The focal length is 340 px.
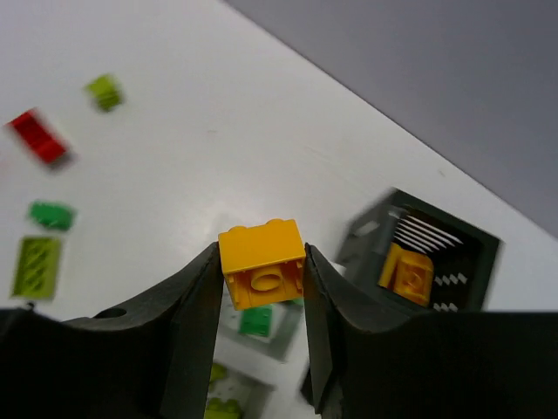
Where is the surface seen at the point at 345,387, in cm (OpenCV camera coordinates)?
(1.3, 3.2, 6.4)

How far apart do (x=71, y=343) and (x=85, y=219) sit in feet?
1.311

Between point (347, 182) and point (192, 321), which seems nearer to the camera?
point (192, 321)

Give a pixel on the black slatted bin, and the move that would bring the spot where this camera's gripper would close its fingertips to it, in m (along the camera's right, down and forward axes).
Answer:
(479,263), offset (0.178, 0.025, 0.141)

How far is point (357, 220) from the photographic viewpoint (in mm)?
391

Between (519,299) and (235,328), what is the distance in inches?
13.81

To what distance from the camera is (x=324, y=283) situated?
0.101m

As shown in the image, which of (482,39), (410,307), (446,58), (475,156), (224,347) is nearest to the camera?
(224,347)

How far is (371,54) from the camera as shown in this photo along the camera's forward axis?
40.5cm

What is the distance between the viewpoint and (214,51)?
18.22 inches

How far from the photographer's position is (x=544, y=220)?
43.7 cm

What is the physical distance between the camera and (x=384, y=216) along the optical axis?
0.292 m

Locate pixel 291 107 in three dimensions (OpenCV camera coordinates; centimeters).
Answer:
(1.6, -14.2, 45.4)

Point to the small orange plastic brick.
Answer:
(262, 263)

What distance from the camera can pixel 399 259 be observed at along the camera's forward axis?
1.156ft

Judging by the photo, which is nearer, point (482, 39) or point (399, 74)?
point (482, 39)

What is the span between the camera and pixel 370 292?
272mm

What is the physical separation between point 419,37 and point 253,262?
1.100ft

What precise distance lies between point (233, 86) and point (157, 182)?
16.2 centimetres
